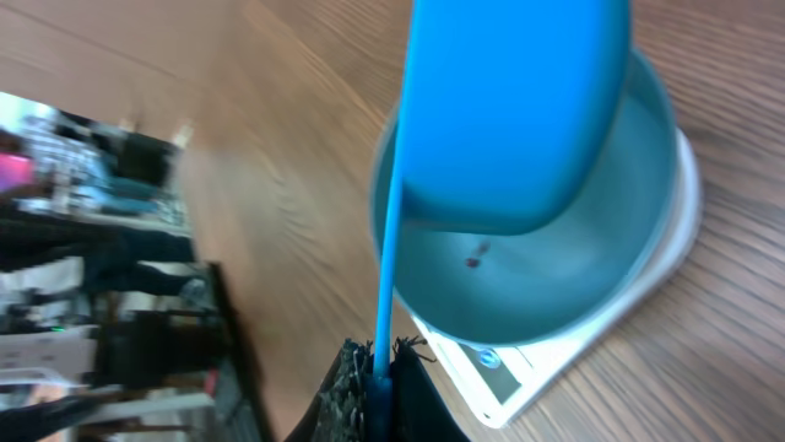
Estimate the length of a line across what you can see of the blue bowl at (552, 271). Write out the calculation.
Actual size ~ 13.8 cm
Opposite edges: (428, 323), (675, 136)
Size in pixels = sqrt((675 - 428)**2 + (323 - 136)**2) = 310 px
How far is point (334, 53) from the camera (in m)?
0.52
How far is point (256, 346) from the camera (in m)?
0.52
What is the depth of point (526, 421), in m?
0.26
